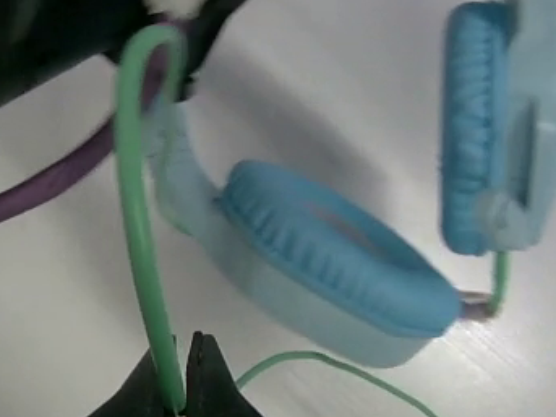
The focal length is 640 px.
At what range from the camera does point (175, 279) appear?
1.387 feet

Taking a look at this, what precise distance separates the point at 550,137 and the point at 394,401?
0.23 m

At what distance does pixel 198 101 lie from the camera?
1.464 ft

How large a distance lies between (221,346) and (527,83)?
248mm

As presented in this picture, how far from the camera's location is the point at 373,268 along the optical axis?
26.8 cm

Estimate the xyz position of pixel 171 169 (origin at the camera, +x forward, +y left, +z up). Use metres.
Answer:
(0.289, 0.049, 0.017)

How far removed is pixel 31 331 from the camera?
402 millimetres

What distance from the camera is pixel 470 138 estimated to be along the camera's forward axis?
0.27 meters

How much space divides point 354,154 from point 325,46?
80 millimetres

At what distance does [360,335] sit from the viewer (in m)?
0.28

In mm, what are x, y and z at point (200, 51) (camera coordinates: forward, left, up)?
(295, 36, 71)

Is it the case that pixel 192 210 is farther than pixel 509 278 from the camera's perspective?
No

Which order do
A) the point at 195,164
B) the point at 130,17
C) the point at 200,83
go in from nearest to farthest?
the point at 130,17
the point at 195,164
the point at 200,83

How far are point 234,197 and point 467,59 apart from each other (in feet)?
0.35

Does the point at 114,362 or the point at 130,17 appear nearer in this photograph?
the point at 130,17

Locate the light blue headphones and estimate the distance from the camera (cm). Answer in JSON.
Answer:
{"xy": [336, 252], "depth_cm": 26.3}

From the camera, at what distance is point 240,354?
0.42 metres

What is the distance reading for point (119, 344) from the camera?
0.41 m

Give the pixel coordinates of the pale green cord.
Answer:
(138, 198)
